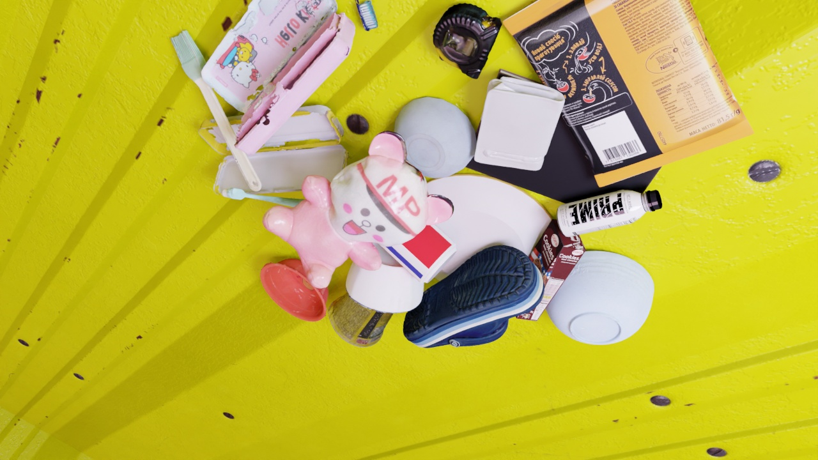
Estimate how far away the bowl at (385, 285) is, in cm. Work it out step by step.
Edge pixels: (345, 288), (424, 288)
Physical size ~ 11.3 cm
Size in the image = 424 - 345 = 79 px
Focal length ~ 590 px
Depth = focal length * physical size / size in the image = 590 * 11.3 / 79 = 84.4 cm
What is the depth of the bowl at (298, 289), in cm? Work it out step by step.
Edge pixels: (267, 263), (322, 318)
Physical size ~ 13.0 cm
Size in the image = sqrt((322 - 267)**2 + (318 - 263)**2) = 78 px
Depth = focal length * physical size / size in the image = 590 * 13.0 / 78 = 98.3 cm
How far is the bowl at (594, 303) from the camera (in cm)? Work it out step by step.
Edge pixels: (631, 259), (577, 341)
Physical size ~ 13.4 cm
Size in the image = sqrt((631 - 577)**2 + (341 - 259)**2) = 98 px
Depth = focal length * physical size / size in the image = 590 * 13.4 / 98 = 80.7 cm
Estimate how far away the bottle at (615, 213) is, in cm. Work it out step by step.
Edge pixels: (557, 223), (661, 199)
Physical size ~ 12.6 cm
Size in the image = sqrt((661 - 557)**2 + (223 - 199)**2) = 107 px
Depth = focal length * physical size / size in the image = 590 * 12.6 / 107 = 69.5 cm
